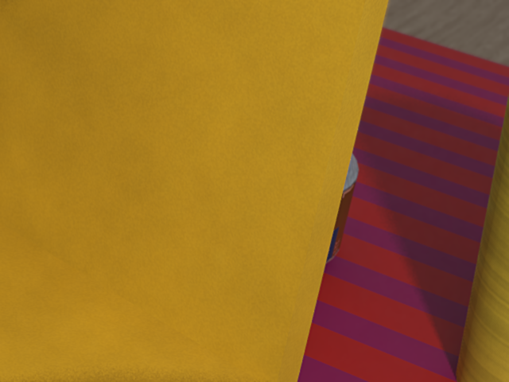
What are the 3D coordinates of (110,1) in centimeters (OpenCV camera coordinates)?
(-3.8, -5.0, 31.5)

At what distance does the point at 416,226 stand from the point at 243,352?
0.146 metres

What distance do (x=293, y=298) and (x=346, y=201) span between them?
0.309 feet

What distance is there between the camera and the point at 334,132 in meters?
0.281

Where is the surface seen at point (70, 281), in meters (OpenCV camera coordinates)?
(-0.052, 0.026, 0.342)

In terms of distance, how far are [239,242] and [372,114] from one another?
0.813 feet

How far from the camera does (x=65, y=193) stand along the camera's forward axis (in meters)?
0.343

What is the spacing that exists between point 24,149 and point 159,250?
5.6 centimetres

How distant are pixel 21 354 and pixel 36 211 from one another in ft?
0.197

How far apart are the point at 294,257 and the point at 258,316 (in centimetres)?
2.2

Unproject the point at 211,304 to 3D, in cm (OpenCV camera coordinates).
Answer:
(-1.1, 3.0, 31.8)

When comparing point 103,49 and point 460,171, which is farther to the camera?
point 460,171

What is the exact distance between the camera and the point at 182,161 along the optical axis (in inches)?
12.31

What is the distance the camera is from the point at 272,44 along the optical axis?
0.286 m

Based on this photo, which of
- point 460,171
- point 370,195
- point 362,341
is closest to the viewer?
point 362,341

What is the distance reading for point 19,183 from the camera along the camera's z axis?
355 mm

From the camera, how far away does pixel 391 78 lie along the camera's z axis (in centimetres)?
59.5

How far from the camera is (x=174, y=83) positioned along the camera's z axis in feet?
1.011

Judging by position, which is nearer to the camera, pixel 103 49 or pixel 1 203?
pixel 103 49

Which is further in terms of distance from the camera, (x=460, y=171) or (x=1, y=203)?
(x=460, y=171)

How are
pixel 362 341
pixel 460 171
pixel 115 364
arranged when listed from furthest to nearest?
pixel 460 171
pixel 362 341
pixel 115 364

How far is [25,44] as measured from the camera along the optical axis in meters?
0.339

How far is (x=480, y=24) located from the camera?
4165 millimetres
